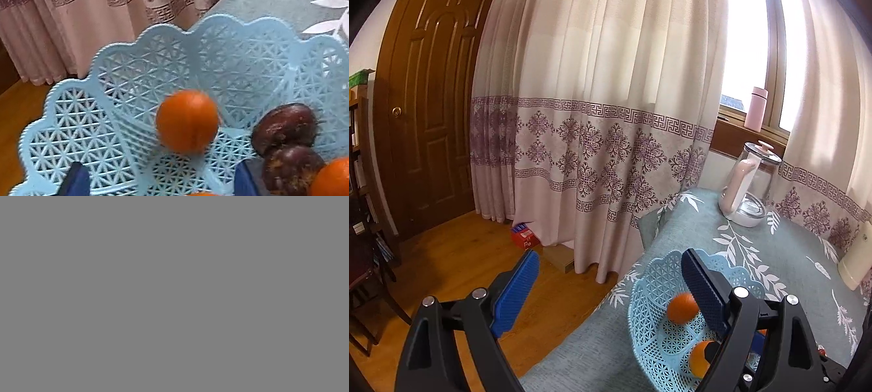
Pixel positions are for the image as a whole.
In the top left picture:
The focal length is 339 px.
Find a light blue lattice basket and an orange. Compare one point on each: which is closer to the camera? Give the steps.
Light blue lattice basket: pixel (220, 71), depth ≈ 24.0 cm
Orange: pixel (187, 121), depth ≈ 20.3 cm
Depths: 20.3 < 24.0
Closer to the camera: orange
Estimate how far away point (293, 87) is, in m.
0.22
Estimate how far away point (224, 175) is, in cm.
20.3
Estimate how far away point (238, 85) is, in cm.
23.7
